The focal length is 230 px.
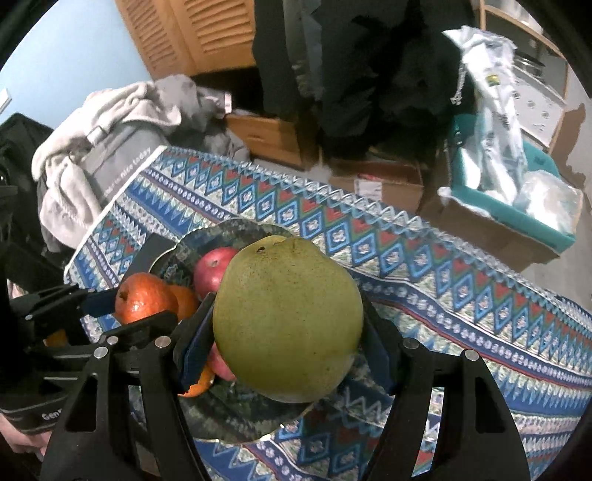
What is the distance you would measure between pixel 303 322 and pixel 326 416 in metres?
0.152

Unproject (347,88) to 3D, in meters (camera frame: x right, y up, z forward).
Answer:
(0.115, 0.281, 0.346)

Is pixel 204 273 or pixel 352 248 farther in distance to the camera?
pixel 352 248

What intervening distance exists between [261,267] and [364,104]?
1.434 ft

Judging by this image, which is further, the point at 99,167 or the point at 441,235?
the point at 99,167

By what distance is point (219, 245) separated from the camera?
30.4cm

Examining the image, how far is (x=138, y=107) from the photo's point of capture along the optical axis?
381 millimetres

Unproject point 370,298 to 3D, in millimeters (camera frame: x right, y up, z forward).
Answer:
(86, -60, 216)

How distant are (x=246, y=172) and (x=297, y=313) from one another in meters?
0.302

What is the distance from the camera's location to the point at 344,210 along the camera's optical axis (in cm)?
27.4

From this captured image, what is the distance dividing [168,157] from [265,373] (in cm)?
48.6

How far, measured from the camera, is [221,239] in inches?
11.71

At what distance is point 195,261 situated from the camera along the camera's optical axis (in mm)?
305

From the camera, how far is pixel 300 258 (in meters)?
0.089

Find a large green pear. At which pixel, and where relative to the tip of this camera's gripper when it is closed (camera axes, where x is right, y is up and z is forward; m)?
(289, 322), offset (0.000, 0.009, -0.056)

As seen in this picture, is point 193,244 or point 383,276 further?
point 193,244

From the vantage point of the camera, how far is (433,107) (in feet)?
1.090

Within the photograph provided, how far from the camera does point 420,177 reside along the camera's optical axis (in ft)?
1.755
